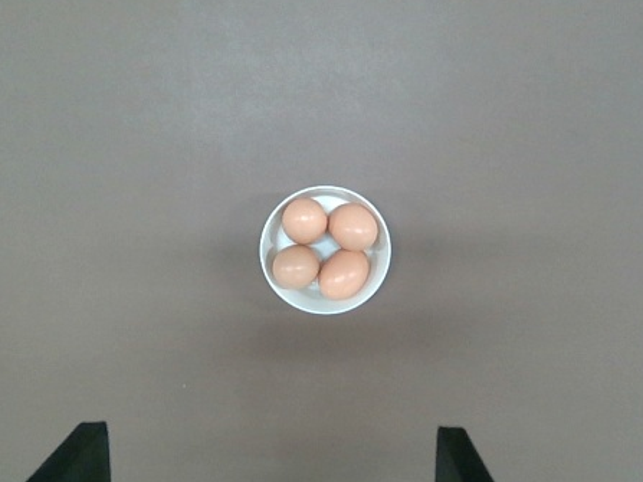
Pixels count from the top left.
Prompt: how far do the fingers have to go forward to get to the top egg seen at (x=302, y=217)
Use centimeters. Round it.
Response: It's 34 centimeters.

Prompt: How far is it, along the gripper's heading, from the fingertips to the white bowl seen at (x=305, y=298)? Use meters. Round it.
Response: I'd say 0.36 meters.

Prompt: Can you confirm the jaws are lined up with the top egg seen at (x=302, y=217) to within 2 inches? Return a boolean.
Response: True

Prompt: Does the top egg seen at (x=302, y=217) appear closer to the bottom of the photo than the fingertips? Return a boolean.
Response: False.

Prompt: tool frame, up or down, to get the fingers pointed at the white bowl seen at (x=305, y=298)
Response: Go down.

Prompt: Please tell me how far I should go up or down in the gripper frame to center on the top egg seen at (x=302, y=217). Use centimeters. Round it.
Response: Go 4 centimeters up.

